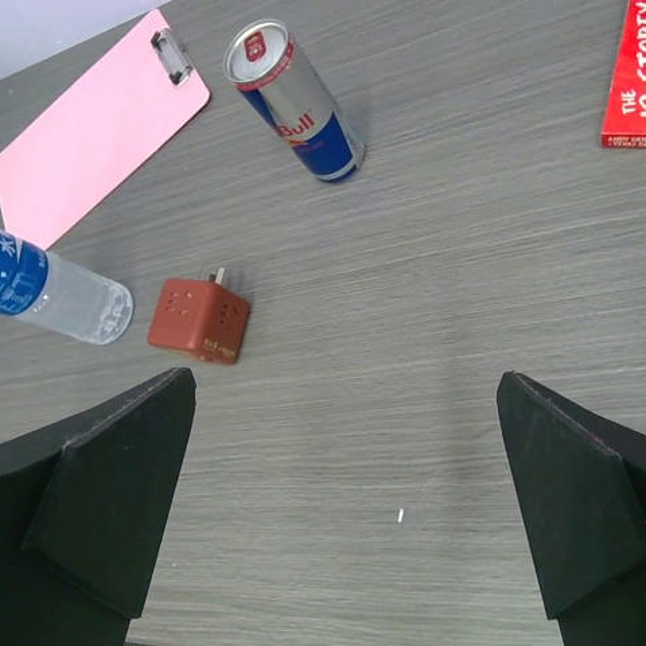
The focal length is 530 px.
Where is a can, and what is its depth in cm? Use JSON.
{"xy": [268, 67], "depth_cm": 34.5}
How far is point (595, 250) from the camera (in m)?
0.356
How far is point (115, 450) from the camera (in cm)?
10.1
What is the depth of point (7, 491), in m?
0.070
